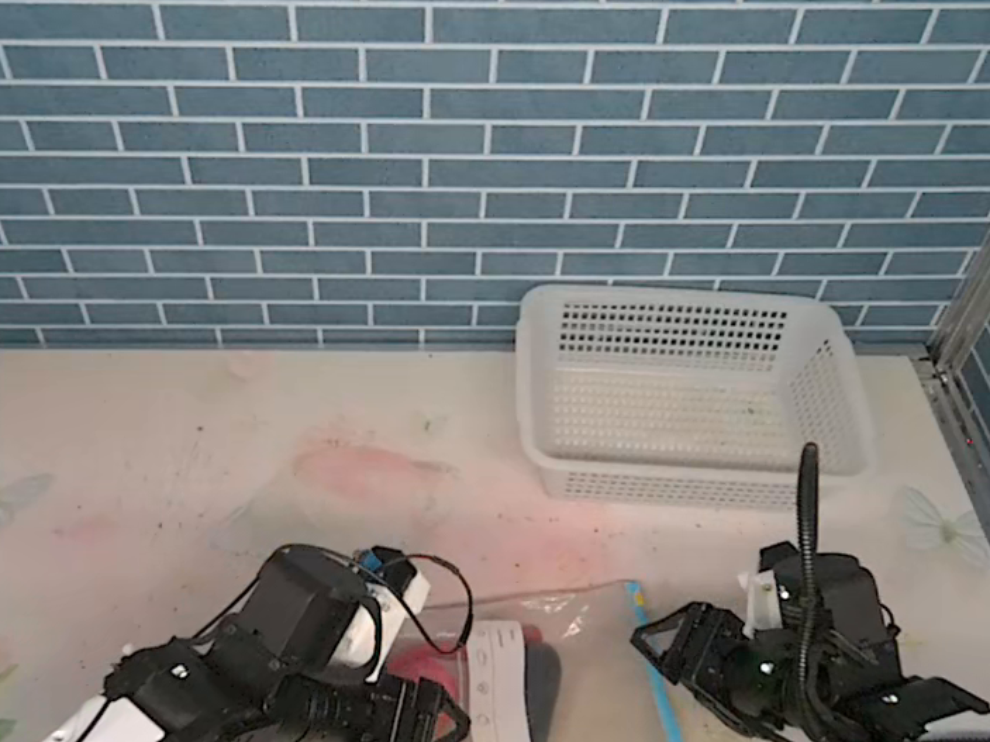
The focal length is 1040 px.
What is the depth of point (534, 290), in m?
1.17
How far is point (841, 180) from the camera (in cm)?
109.4
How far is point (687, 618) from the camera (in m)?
0.81
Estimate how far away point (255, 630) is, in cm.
62.2
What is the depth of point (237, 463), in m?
1.13
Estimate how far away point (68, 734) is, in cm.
53.6
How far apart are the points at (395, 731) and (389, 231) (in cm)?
61.7
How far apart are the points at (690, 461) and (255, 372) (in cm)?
50.9
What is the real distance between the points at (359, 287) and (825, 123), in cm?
52.4
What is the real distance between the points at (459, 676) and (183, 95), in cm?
61.3
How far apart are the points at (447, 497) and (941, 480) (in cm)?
54.5
